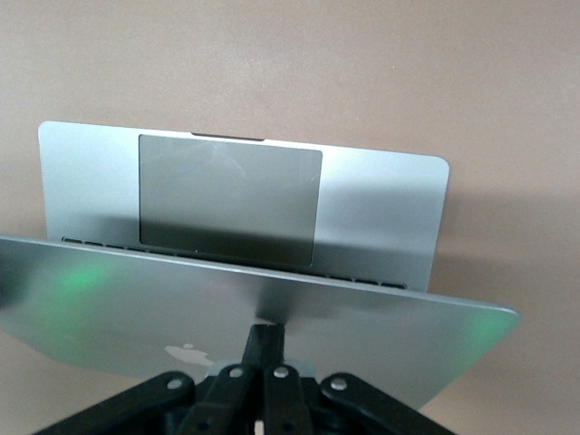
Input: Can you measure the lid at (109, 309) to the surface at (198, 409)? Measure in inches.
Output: 4.6 in.
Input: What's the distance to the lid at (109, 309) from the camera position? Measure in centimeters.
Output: 18.5 cm.
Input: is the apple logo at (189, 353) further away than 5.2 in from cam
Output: Yep.
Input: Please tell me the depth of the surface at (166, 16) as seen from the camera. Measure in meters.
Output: 0.243 m.
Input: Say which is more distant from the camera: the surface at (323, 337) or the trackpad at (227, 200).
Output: The trackpad at (227, 200).
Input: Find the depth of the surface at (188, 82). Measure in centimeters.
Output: 25.0 cm.
